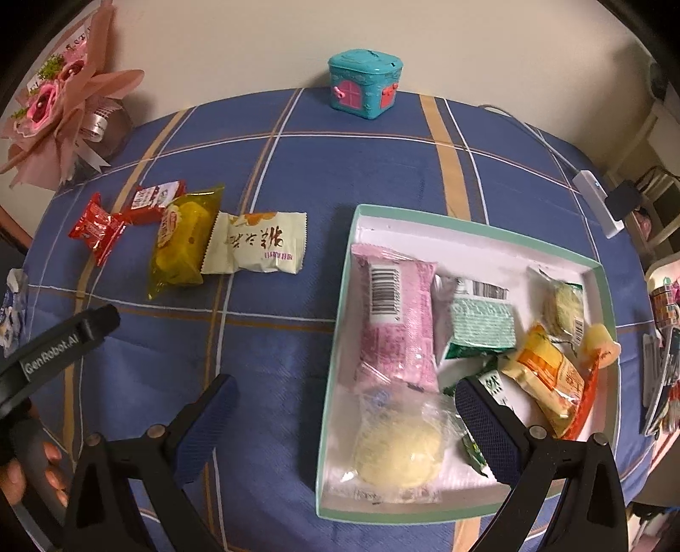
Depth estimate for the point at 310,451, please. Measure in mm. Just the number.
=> 168
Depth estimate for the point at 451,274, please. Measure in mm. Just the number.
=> 212
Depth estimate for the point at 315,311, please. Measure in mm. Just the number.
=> 203
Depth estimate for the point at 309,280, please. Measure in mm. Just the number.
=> 212
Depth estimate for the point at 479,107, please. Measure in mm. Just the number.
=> 326
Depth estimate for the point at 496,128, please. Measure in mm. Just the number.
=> 303
